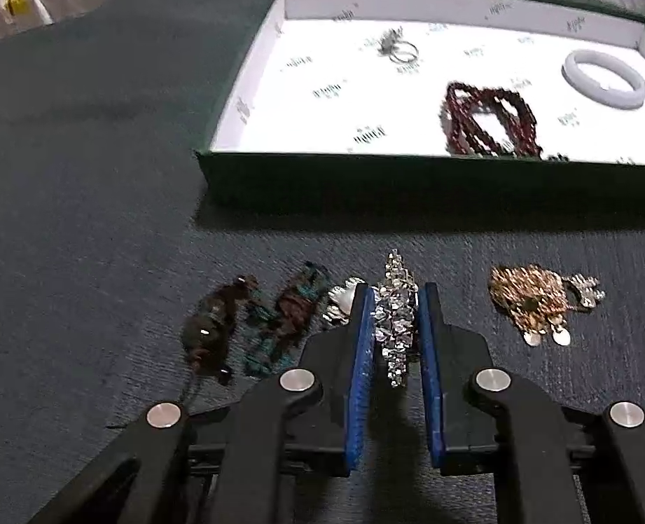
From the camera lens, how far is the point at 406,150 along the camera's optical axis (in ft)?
0.680

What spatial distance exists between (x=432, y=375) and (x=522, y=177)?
113mm

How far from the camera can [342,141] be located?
21.4cm

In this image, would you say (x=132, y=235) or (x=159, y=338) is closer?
(x=159, y=338)

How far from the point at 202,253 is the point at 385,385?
0.300ft

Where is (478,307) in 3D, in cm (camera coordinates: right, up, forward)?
(5.9, -1.9, 15.8)

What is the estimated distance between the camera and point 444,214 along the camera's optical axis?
0.182 metres

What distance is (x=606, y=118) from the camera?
0.722 feet

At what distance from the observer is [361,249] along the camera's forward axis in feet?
0.581

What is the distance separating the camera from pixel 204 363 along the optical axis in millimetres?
149

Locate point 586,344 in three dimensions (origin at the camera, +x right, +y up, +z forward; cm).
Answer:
(10.0, -3.6, 14.4)

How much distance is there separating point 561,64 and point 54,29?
0.479 meters

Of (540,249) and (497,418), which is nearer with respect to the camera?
(497,418)

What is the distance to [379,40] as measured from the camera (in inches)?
10.93

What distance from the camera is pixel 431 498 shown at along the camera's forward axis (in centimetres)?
12.1

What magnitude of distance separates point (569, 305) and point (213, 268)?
14.5cm

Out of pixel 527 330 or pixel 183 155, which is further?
pixel 183 155
